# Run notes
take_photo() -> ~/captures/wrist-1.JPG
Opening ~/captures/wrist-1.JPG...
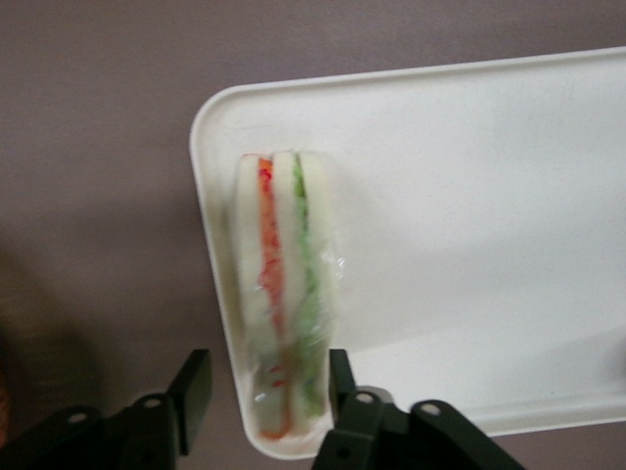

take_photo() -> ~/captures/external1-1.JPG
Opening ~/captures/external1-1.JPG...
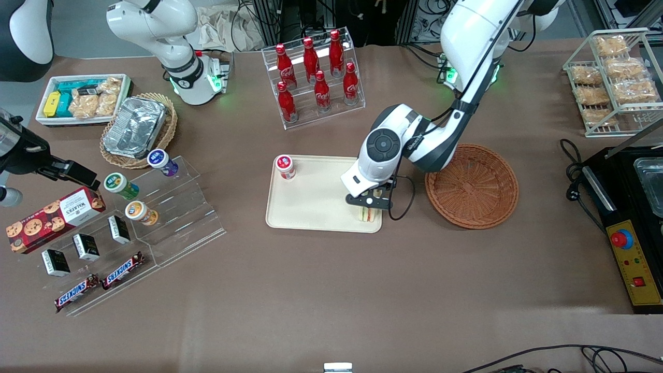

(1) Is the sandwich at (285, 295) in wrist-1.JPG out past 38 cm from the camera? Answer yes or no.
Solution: no
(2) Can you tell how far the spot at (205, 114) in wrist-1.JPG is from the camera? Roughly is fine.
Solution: 22 cm
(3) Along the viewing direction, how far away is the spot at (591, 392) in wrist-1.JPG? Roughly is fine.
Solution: 30 cm
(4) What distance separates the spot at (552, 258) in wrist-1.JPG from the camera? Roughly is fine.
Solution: 26 cm
